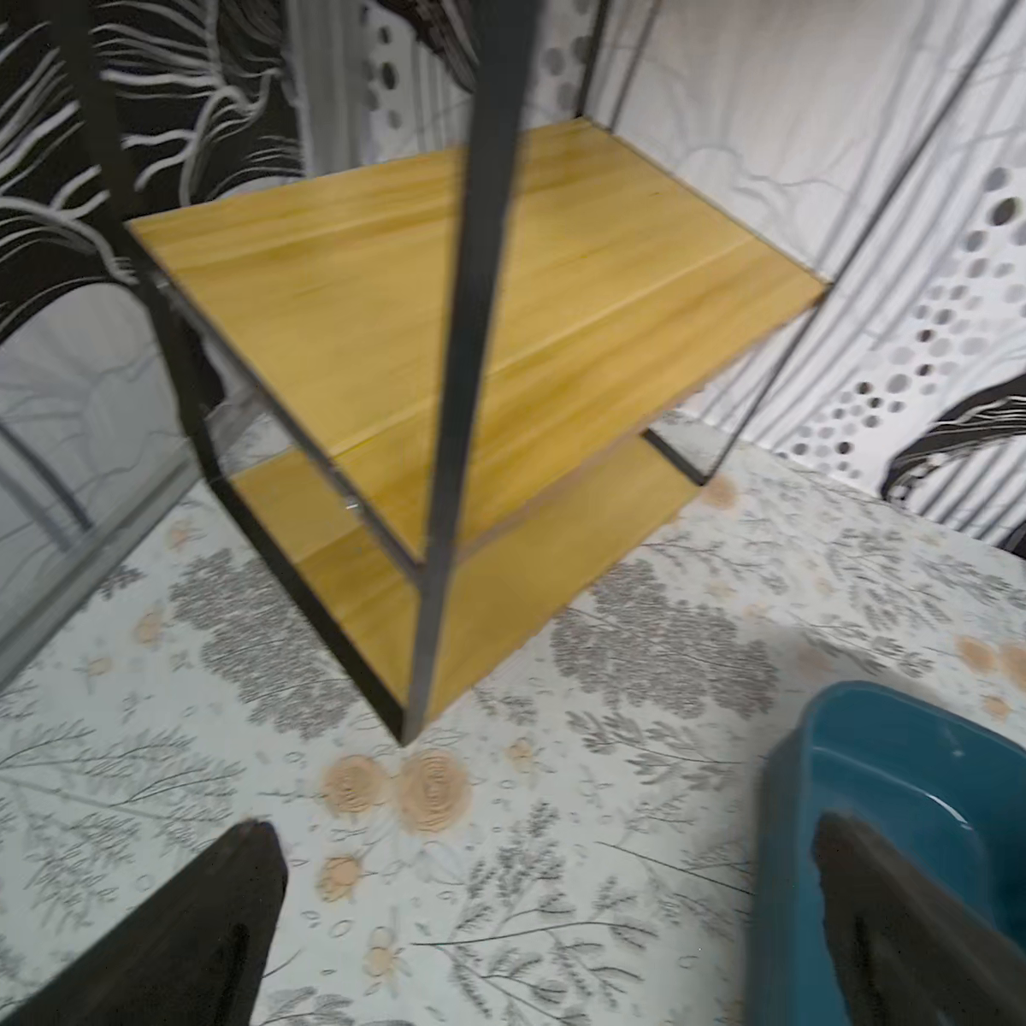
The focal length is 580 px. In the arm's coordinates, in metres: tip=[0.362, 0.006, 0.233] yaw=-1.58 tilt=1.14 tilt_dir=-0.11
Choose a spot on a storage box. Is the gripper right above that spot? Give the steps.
Storage box: pixel (967, 771)
Going straight down, the gripper lands at: (435, 940)
Gap right in the picture ≈ 0.284 m
Gap up in the picture ≈ 0.072 m
Picture right, in the arm's axes = (cos(yaw), sin(yaw)) = (cos(-1.58), sin(-1.58)) = (-0.009, -1.000)
Picture up, in the arm's axes = (-sin(yaw), cos(yaw)) = (1.000, -0.009)
Move = gap right × picture right + gap up × picture up = 0.284 × (-0.009, -1.000) + 0.072 × (1.000, -0.009) = (0.069, -0.285) m
New position = tip + move = (0.362, 0.006) + (0.069, -0.285) = (0.431, -0.279) m
Length of the move = √(0.069² + (-0.285)²) = 0.293 m
Lined up (within 0.02 m)? 0.293 ≥ 0.02, so no
